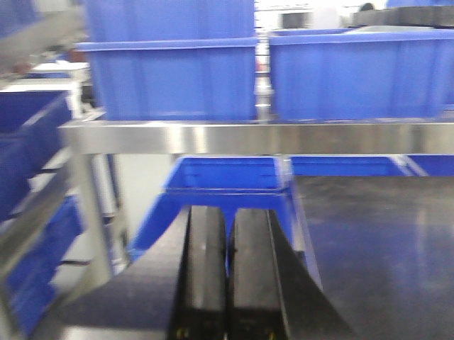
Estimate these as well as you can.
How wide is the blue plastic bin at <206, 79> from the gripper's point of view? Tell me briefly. Around 0.157 m, I'd say.
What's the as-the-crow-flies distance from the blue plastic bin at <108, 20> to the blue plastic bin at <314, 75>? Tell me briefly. Just about 0.415 m.
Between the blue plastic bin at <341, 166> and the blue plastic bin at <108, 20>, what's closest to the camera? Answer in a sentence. The blue plastic bin at <108, 20> is nearer.
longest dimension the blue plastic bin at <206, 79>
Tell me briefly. Approximately 0.323 m.
